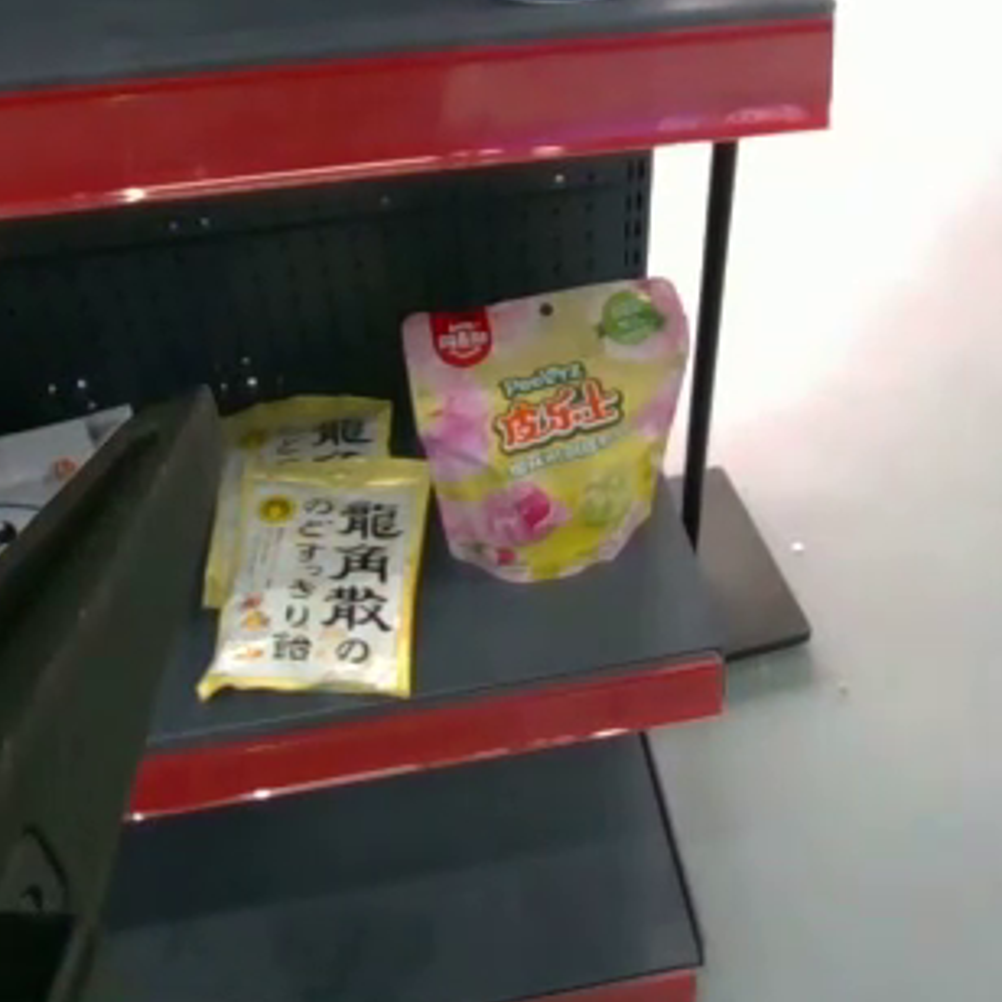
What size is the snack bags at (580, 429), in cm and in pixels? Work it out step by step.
True span: about 16.2 cm
Edge pixels: (428, 456), (674, 414)
Span in pixels = sqrt((674 - 428)^2 + (456 - 414)^2) = 250 px
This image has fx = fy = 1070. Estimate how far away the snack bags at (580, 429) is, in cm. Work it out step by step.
Distance = focal length * true span / span in pixels = 1070 * 16.2 / 250 = 69.3 cm
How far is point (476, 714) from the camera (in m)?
0.689
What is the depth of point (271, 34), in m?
0.375
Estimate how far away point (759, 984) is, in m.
1.126
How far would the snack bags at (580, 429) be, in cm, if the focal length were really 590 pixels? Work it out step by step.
Distance = focal length * true span / span in pixels = 590 * 16.2 / 250 = 38.2 cm
